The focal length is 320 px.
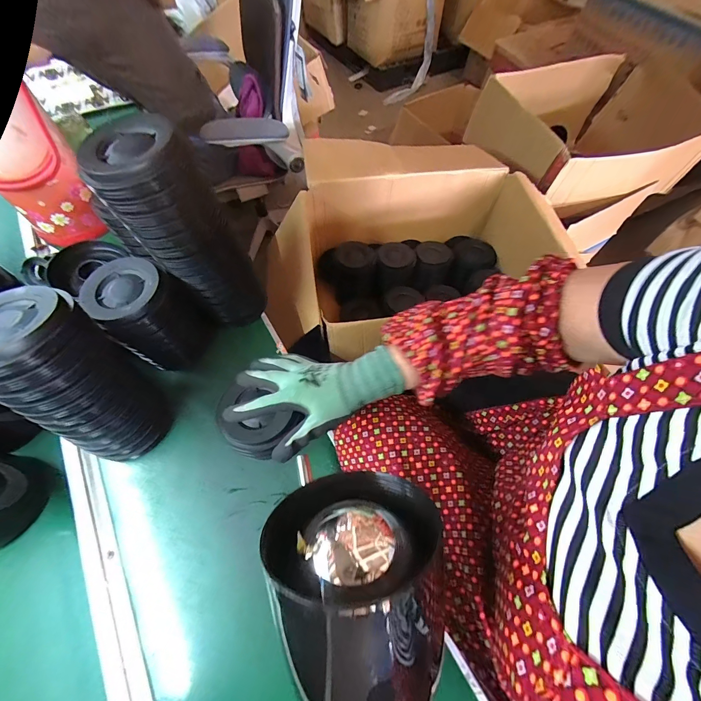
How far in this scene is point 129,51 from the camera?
0.831 m

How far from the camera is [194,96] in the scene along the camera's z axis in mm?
1030

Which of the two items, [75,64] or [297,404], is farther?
[75,64]

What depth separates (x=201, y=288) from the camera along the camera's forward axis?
1.684ft

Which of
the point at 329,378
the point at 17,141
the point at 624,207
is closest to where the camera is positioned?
the point at 329,378

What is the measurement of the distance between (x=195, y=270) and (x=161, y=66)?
84.0cm

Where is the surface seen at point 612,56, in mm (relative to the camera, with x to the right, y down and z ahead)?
(1041, -1167, 1268)

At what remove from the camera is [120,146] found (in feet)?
1.202

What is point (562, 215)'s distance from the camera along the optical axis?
1.138m

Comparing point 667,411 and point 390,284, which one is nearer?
point 667,411

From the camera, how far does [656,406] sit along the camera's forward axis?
211 mm

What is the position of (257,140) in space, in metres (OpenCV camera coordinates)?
(-0.297, -0.671, 1.017)

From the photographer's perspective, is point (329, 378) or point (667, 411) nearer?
point (667, 411)

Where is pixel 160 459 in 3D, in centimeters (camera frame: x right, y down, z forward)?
(-29.8, 17.1, 50.0)

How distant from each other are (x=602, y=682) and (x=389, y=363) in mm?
267

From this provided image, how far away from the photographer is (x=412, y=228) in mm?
1073

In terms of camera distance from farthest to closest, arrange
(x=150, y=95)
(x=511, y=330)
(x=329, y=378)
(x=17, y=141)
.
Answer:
(x=150, y=95) > (x=17, y=141) > (x=329, y=378) > (x=511, y=330)

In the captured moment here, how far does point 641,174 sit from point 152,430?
1.520 meters

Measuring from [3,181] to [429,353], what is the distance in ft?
2.616

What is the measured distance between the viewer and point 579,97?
1.330 m

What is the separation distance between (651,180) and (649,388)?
4.327ft

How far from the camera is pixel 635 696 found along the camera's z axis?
0.522 ft

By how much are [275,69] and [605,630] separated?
1321 mm
